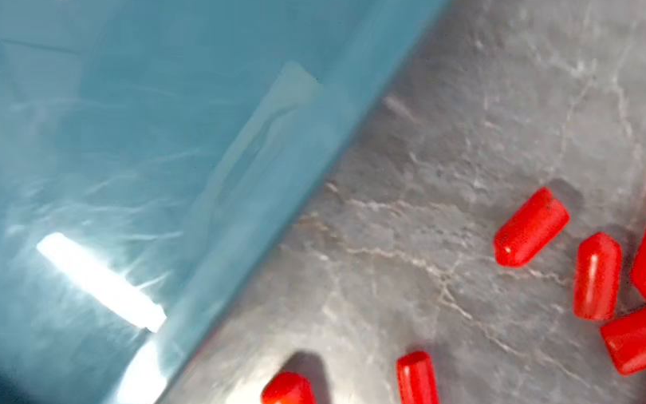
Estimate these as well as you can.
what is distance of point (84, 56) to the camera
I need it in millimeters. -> 140 mm
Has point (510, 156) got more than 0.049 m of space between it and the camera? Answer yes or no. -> yes
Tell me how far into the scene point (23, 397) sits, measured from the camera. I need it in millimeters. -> 147 mm
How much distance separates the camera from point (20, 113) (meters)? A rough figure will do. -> 0.14 m
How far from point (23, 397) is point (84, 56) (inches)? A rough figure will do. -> 3 in
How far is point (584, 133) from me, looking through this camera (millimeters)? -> 116 mm
